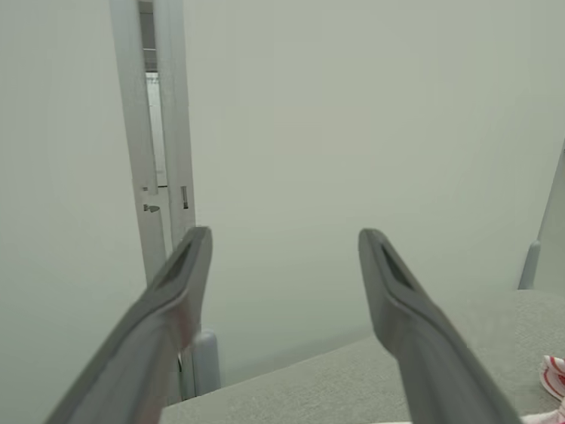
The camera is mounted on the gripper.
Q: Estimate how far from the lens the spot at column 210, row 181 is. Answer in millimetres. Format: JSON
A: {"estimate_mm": 554}
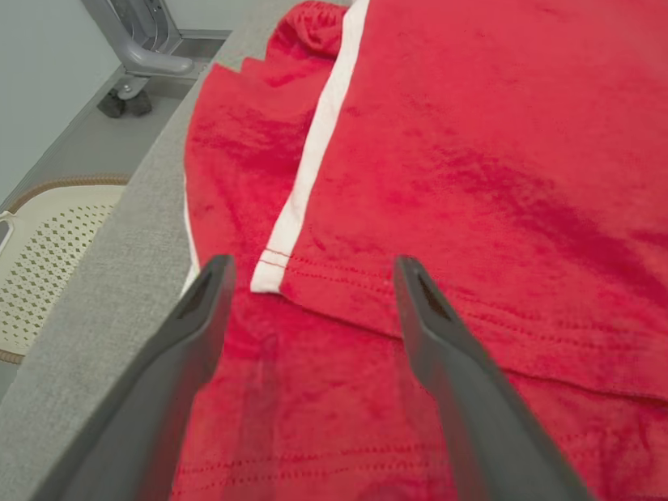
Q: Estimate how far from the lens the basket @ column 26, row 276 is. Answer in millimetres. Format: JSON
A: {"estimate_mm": 512}
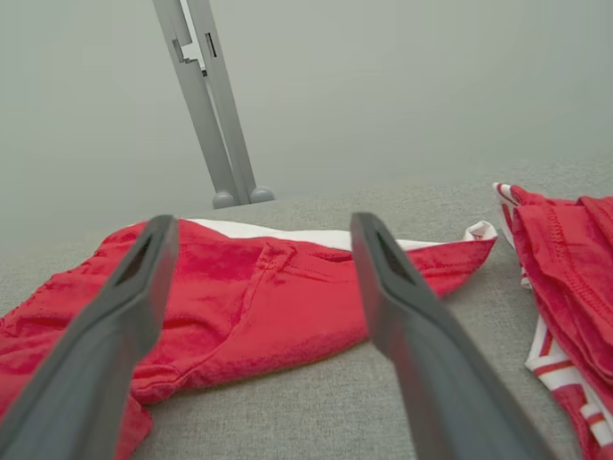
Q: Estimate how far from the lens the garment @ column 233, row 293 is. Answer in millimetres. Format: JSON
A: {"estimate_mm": 274}
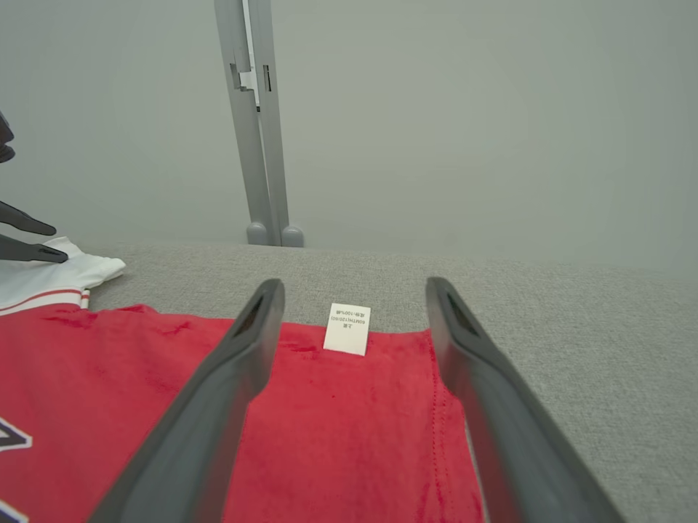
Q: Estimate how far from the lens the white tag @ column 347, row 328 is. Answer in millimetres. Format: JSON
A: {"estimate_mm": 233}
